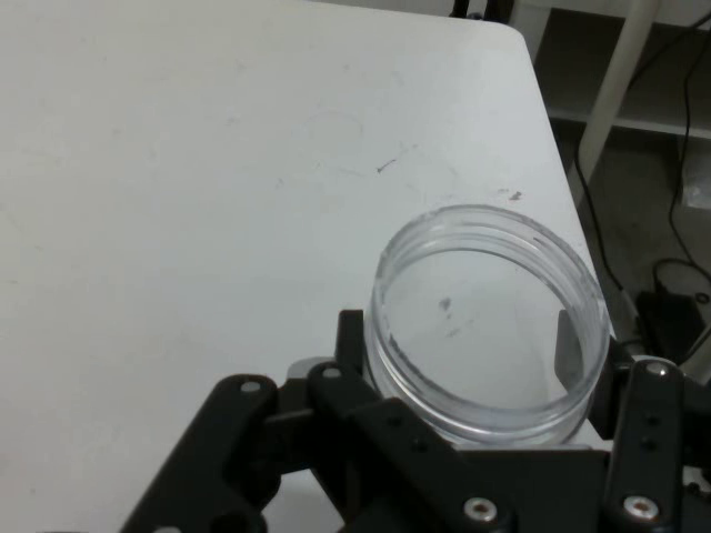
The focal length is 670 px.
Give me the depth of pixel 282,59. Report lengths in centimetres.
approx. 60.7 centimetres

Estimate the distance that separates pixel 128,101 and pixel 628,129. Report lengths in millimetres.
approx. 1303 millimetres

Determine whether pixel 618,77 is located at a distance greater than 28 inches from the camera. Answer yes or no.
yes

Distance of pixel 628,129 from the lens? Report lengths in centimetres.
approx. 154.9 centimetres

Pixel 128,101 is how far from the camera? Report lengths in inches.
approx. 21.2 inches

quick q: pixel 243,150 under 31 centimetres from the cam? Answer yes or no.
no

